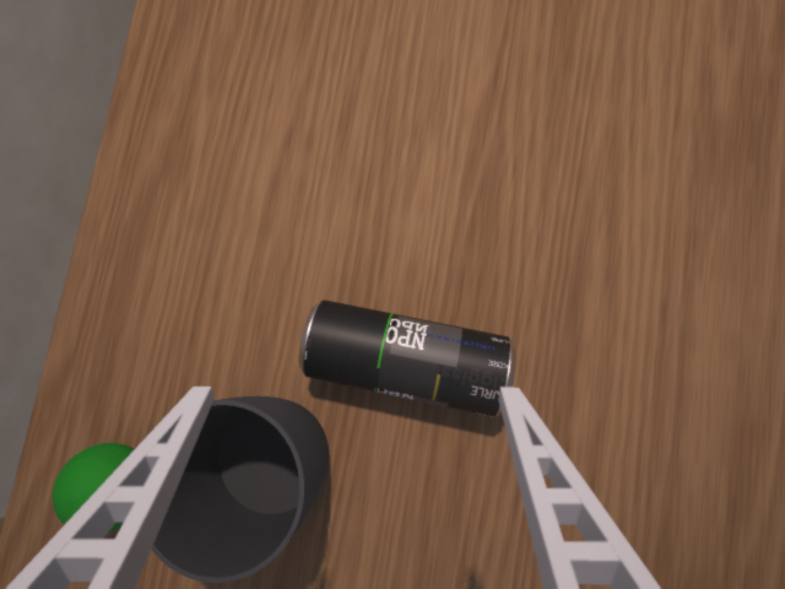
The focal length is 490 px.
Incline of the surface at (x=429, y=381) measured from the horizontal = 27°
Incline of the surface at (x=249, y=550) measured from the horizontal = 89°
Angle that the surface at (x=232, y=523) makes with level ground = 85°
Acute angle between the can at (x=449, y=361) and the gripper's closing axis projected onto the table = 12°
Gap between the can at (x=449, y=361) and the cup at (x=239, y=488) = 20 mm
